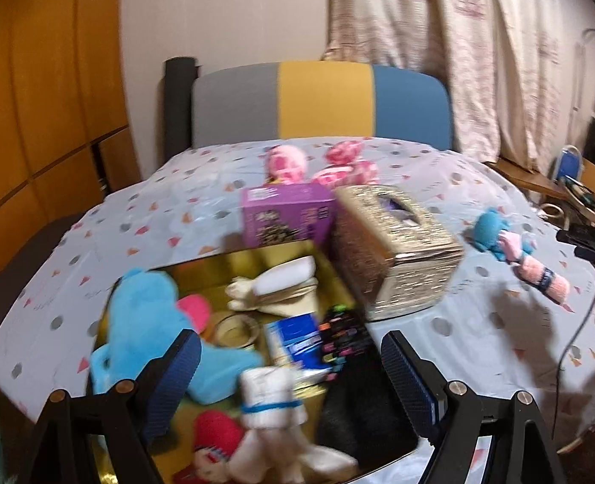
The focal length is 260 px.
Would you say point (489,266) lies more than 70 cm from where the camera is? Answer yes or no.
no

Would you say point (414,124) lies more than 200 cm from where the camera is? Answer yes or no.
no

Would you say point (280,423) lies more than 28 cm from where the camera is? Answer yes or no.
no

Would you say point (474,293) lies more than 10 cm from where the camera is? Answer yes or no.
yes

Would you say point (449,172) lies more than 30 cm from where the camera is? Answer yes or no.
yes

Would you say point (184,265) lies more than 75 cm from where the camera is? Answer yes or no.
no

